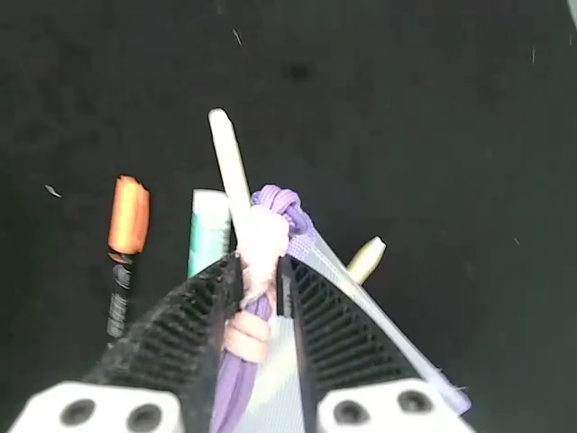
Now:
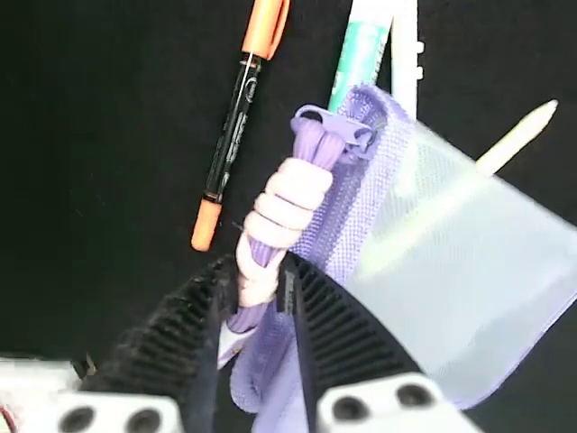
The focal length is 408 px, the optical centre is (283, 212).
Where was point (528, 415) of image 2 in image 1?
out of view
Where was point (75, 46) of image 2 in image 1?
out of view
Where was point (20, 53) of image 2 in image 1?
out of view
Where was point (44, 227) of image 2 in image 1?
out of view
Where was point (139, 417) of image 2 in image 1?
on the gripper
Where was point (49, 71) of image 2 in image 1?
out of view
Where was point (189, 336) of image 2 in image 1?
on the gripper
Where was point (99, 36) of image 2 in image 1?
out of view
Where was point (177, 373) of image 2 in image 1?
on the gripper
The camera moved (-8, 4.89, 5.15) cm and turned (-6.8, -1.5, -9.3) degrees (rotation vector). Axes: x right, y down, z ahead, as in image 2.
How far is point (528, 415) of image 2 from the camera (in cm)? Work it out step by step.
Match in image 1: out of view, so can't triangulate
Depth by eye ~ 30.2 cm
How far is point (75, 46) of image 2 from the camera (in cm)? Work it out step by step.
Match in image 1: out of view, so can't triangulate
Depth by eye ~ 18.9 cm
